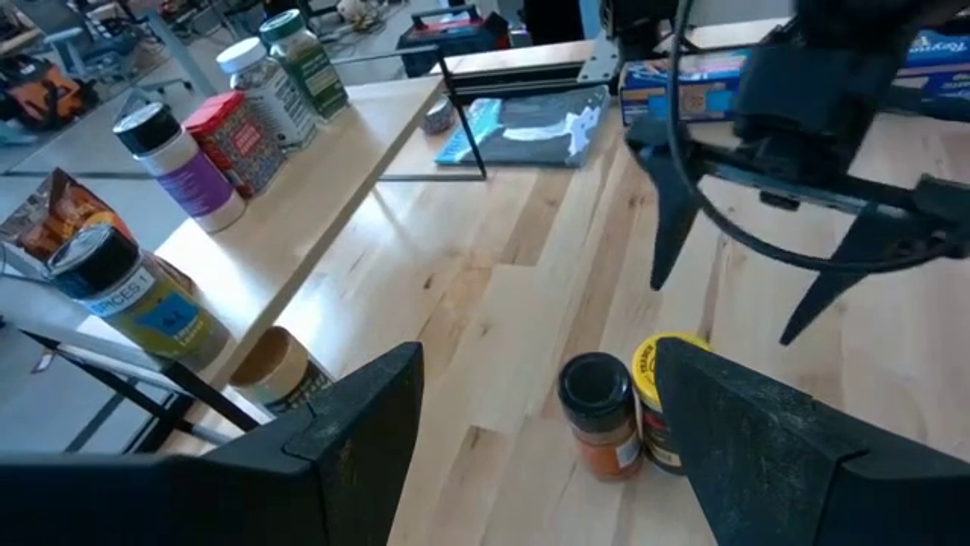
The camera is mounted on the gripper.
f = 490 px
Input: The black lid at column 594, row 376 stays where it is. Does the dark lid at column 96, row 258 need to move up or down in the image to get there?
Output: down
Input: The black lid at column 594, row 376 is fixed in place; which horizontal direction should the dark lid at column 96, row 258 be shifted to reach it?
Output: right
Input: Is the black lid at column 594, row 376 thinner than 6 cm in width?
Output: yes
